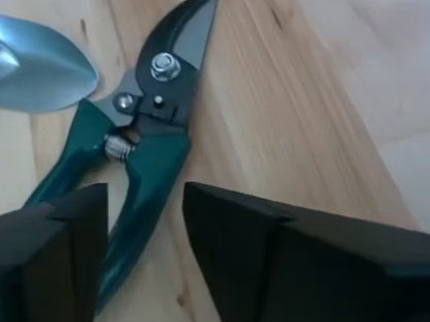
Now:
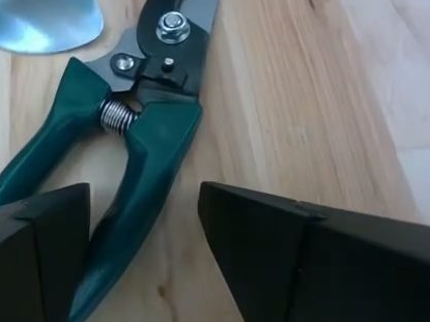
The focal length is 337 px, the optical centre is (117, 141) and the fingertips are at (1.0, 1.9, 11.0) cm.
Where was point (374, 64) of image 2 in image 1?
[343, 68]
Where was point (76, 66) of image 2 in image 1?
[85, 107]
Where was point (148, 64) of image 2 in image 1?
[143, 102]
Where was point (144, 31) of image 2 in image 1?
[141, 72]
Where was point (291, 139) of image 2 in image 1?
[276, 149]
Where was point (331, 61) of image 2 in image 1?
[303, 72]
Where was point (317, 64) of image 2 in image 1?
[291, 77]
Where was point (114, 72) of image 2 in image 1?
[117, 110]
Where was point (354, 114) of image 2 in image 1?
[331, 118]
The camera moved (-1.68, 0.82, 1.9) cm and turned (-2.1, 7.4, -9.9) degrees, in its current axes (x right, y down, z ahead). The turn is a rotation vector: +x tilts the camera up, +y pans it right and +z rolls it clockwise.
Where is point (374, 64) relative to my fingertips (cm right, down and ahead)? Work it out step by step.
Same point in image 1: (343, 68)
Lens distortion: small
With the camera's turn undone = (343, 68) rotated by (2.1, -7.4, 9.9) degrees = (295, 95)
Disparity in x = 295 - 374 = -79 px
Pixels from centre = 295 - 117 = 178 px
Depth = (focal length × move right - pixels from centre × move ahead) / disparity = (337 × (-1.68) - 178 × 1.9) / (-79) = (-566.16 - 338.2) / (-79) = -904.36 / (-79) = 11.4 cm
Right of the camera = (x - centre x) × depth / focal length = (374 - 117) × 11.4 / 337 = 8.7 cm
Down from the camera = (y - centre y) × depth / focal length = (64 - 141) × 11.4 / 337 = -2.6 cm
From the fingertips = (right, down, depth) - fingertips = (8.7, -2.6, 11.4) - (1.0, 1.9, 11.0) = (7.7, -4.5, 0.4) cm
Between the fingers? no
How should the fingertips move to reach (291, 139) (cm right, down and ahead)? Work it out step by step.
Same point in image 1: (276, 149)
Lens distortion: small
With the camera's turn undone = (276, 149) rotated by (2.1, -7.4, 9.9) degrees = (223, 159)
Disparity in x = 223 - 291 = -68 px
Pixels from centre = 223 - 117 = 106 px
Depth = (focal length × move right - pixels from centre × move ahead) / disparity = (337 × (-1.68) - 106 × 1.9) / (-68) = (-566.16 - 201.4) / (-68) = -767.56 / (-68) = 11.3 cm
Right of the camera = (x - centre x) × depth / focal length = (291 - 117) × 11.3 / 337 = 5.8 cm
Down from the camera = (y - centre y) × depth / focal length = (139 - 141) × 11.3 / 337 = -0.1 cm
From the fingertips = (right, down, depth) - fingertips = (5.8, -0.1, 11.3) - (1.0, 1.9, 11.0) = (4.8, -2.0, 0.3) cm
Between the fingers? maybe
